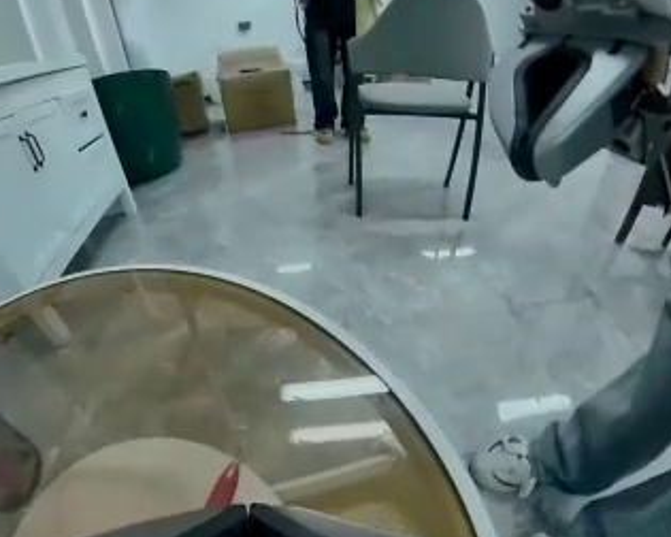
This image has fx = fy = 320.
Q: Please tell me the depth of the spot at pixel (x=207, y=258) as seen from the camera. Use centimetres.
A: Depth: 108.2 centimetres.
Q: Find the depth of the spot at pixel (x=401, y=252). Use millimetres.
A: Close to 1120 millimetres.
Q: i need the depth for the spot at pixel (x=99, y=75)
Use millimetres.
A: It's roughly 2192 millimetres from the lens.
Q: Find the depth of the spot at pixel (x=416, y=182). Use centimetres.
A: Somewhere near 162.1 centimetres.
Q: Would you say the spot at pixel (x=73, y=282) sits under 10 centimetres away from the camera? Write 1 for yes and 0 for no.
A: 0
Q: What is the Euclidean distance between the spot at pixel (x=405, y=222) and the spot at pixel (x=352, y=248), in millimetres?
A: 281 millimetres
